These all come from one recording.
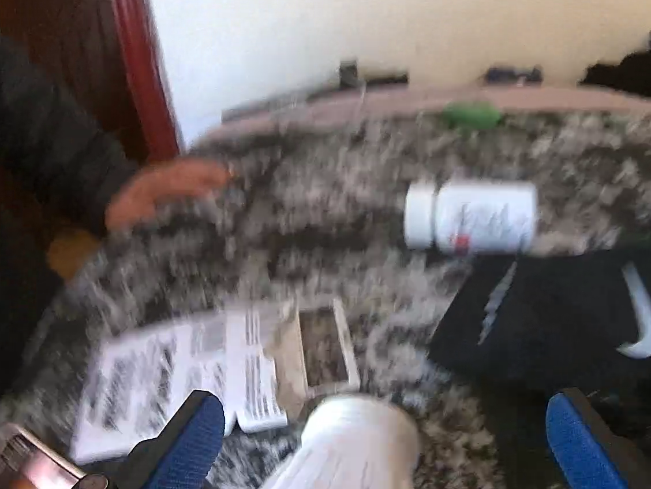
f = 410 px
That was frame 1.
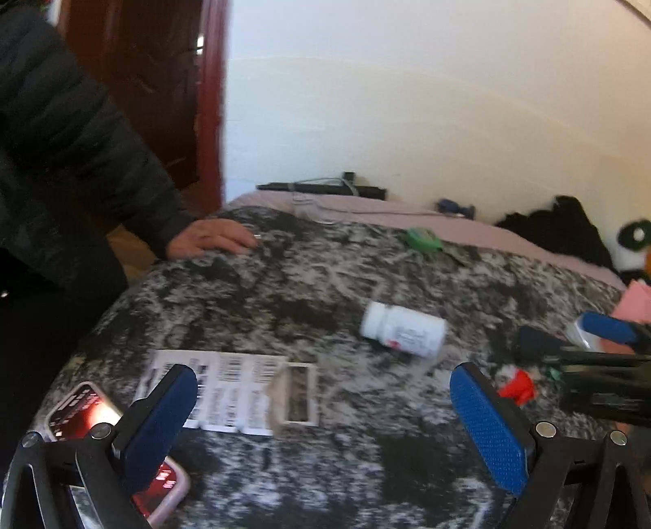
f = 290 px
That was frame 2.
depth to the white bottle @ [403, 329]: 10.5 inches
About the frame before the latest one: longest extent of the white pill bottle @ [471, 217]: 3.3 inches
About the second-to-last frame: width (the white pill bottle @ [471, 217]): 1.8 inches
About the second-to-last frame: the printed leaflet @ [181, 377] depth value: 7.0 inches
